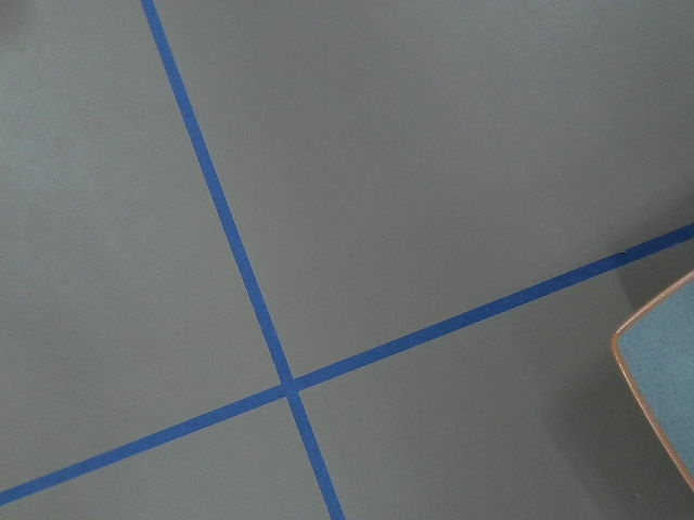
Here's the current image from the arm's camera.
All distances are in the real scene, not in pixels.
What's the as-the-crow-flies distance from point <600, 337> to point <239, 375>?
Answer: Roughly 27.3 centimetres.
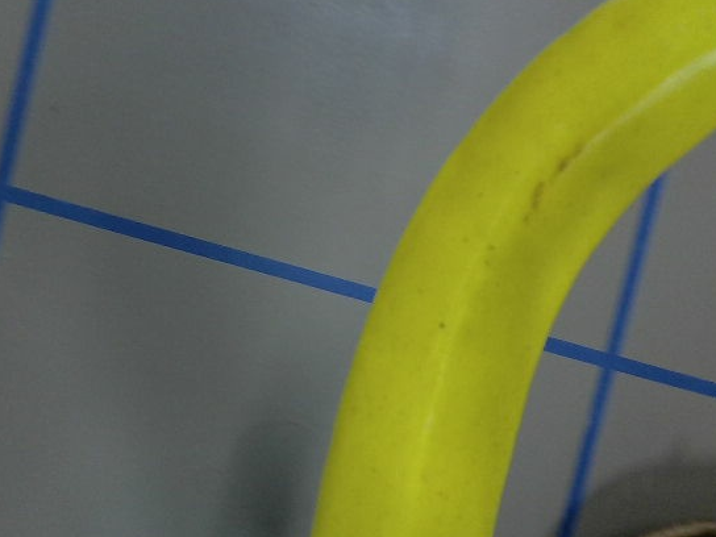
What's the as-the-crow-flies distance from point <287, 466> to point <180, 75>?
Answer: Roughly 25.5 centimetres.
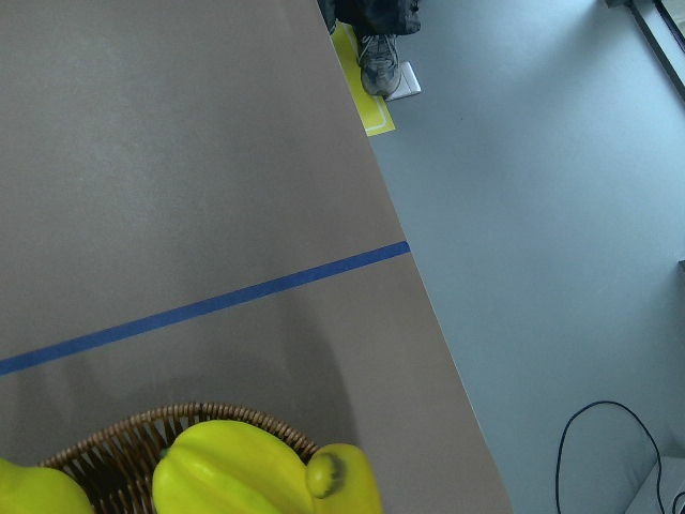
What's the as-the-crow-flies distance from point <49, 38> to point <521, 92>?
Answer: Roughly 139.9 centimetres.
